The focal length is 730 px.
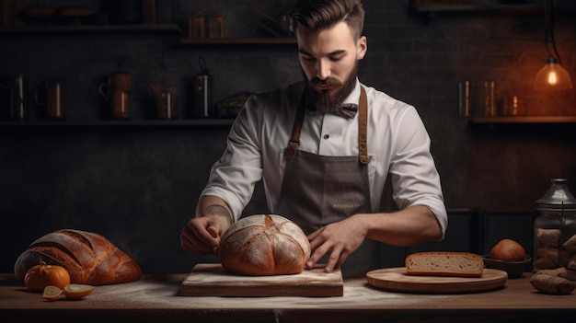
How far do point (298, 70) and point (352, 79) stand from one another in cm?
198

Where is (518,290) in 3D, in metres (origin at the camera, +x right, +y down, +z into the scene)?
(0.55, 0.31, 1.73)

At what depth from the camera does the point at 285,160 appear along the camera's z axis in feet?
8.26

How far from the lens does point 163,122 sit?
430 centimetres

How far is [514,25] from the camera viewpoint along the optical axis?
14.5 feet

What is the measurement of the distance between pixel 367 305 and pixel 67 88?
3.39 metres

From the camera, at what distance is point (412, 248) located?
13.1 feet

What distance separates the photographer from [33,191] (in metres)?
4.55

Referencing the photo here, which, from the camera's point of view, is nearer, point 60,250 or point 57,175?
point 60,250

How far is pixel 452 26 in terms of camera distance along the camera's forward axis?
441cm

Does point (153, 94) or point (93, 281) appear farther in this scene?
point (153, 94)

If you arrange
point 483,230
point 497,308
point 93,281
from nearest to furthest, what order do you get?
point 497,308 → point 93,281 → point 483,230

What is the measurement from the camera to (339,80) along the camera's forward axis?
91.5 inches

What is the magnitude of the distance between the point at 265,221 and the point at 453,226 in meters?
2.46

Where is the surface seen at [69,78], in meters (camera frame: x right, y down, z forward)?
(-1.34, -0.51, 4.49)

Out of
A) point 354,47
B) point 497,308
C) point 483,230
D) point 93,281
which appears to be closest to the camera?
point 497,308

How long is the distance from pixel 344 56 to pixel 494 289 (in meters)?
0.88

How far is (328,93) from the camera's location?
7.97 ft

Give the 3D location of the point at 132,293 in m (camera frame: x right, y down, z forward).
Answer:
(-0.37, 0.31, 1.72)

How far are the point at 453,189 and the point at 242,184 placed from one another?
7.58 ft

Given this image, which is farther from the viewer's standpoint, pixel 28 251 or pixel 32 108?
pixel 32 108

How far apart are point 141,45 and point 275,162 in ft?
7.22

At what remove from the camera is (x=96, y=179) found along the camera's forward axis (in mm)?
4516
